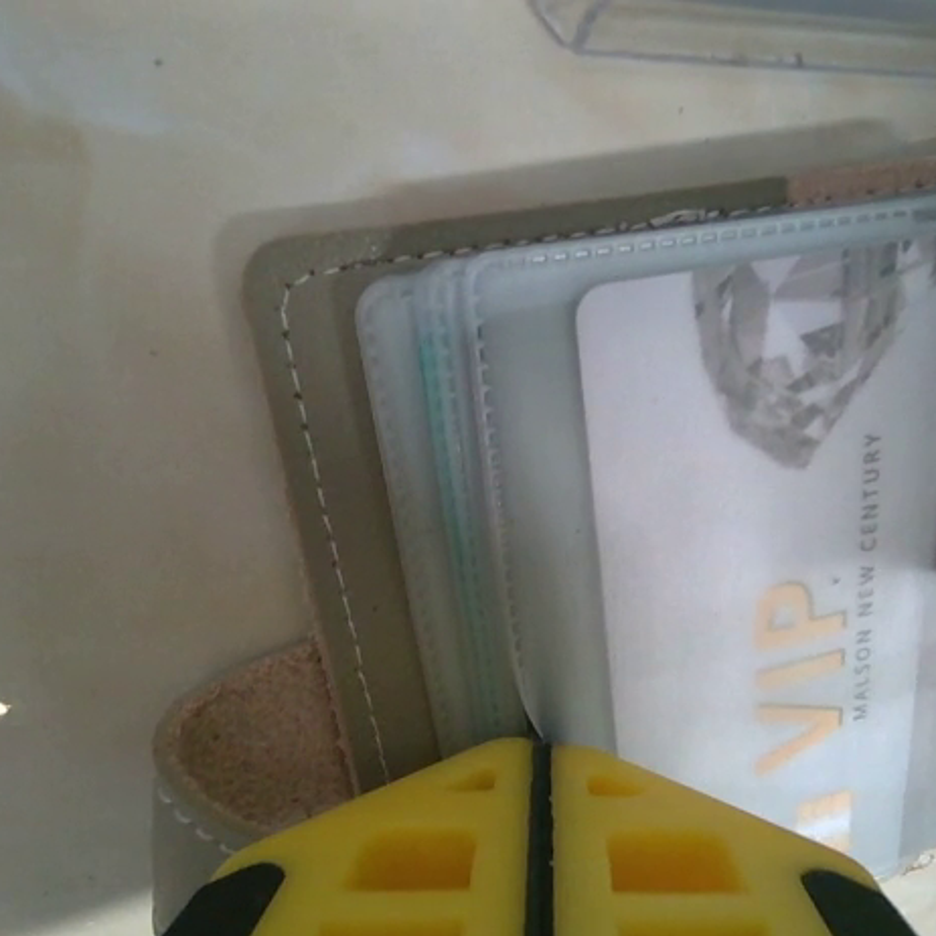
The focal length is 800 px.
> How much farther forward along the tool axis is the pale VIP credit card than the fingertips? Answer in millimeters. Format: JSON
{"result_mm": 15}
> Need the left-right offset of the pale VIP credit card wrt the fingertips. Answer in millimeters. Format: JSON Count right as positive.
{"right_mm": 29}
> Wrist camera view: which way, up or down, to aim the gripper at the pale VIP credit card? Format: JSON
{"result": "up"}
